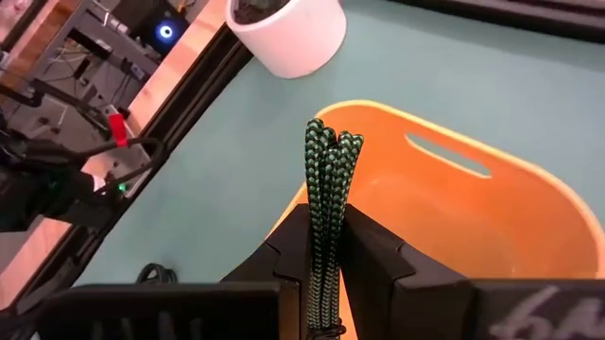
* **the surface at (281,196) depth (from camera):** 0.27m
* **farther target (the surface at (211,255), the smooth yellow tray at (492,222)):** the surface at (211,255)
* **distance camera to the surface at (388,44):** 0.27m
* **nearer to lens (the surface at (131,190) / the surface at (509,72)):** the surface at (509,72)
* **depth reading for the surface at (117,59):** 2.22m
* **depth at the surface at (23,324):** 0.35m
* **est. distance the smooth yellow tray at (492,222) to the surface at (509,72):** 0.11m
